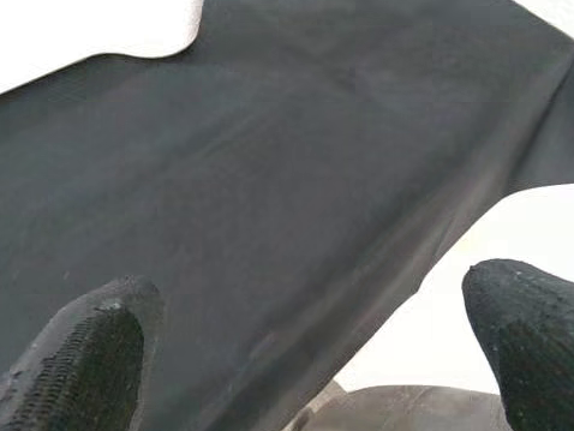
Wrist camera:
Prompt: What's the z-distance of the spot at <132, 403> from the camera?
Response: It's roughly 0.082 metres from the lens.

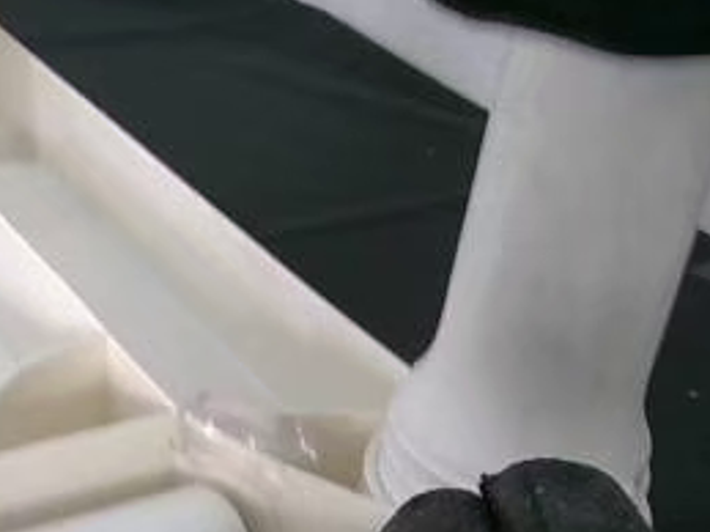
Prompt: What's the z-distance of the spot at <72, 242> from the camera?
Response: It's roughly 0.341 metres from the lens.

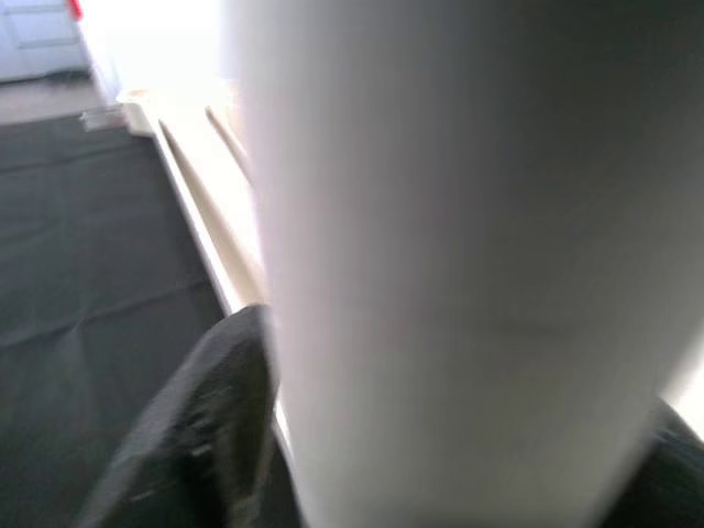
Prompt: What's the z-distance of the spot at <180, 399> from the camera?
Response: It's roughly 0.064 metres from the lens.

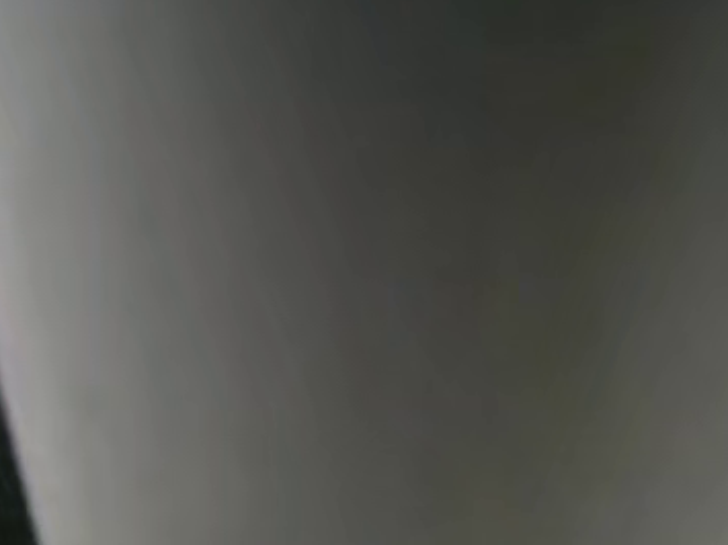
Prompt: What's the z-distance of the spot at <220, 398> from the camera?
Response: It's roughly 0.056 metres from the lens.

